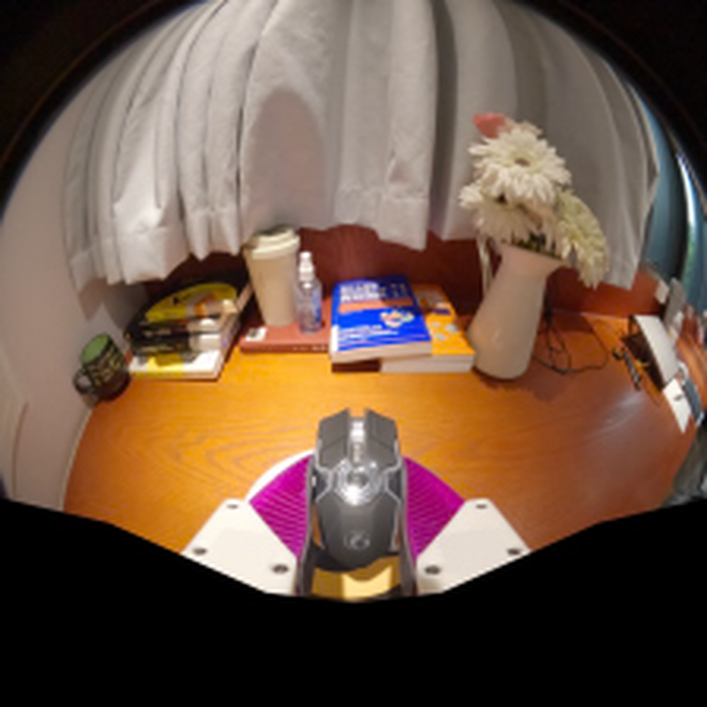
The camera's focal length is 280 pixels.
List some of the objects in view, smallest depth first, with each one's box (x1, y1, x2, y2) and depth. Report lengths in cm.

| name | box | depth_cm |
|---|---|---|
| white flower | [470, 126, 571, 205] | 19.7 |
| white flower | [461, 183, 533, 243] | 26.0 |
| white flower vase | [467, 243, 565, 379] | 37.9 |
| clear spray bottle | [297, 252, 322, 335] | 41.0 |
| orange book | [382, 284, 473, 372] | 41.2 |
| yellow black book | [123, 268, 252, 350] | 41.4 |
| blue book | [328, 275, 432, 363] | 45.2 |
| red book | [240, 297, 331, 354] | 46.2 |

